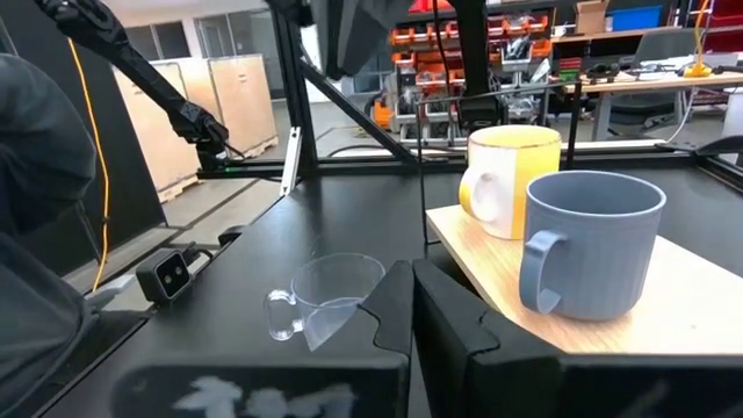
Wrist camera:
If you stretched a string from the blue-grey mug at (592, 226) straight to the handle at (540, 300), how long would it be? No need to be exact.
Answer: The actual distance between the blue-grey mug at (592, 226) and the handle at (540, 300) is close to 61 mm.
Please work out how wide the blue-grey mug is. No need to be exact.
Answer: Edge to edge, the blue-grey mug spans 82 mm.
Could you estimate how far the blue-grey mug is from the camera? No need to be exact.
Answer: The blue-grey mug sits 231 mm from the camera.
